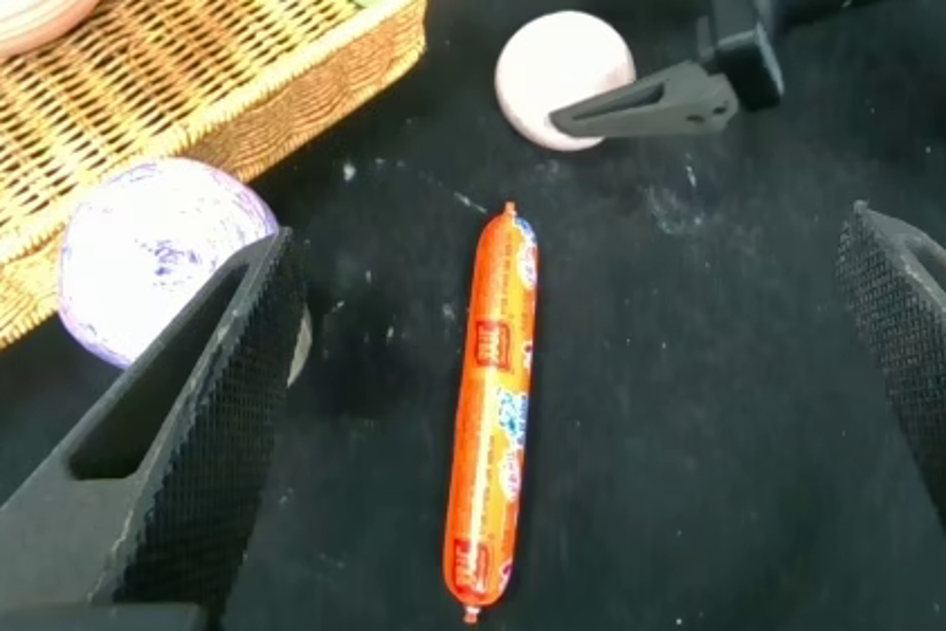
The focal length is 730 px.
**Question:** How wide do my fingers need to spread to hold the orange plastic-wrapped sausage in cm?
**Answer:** Close to 2.7 centimeters.

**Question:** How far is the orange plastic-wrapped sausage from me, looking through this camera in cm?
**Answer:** It's roughly 28.9 centimeters from the lens.

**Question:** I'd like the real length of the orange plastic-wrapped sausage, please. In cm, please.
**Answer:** Maybe 17.7 centimeters.

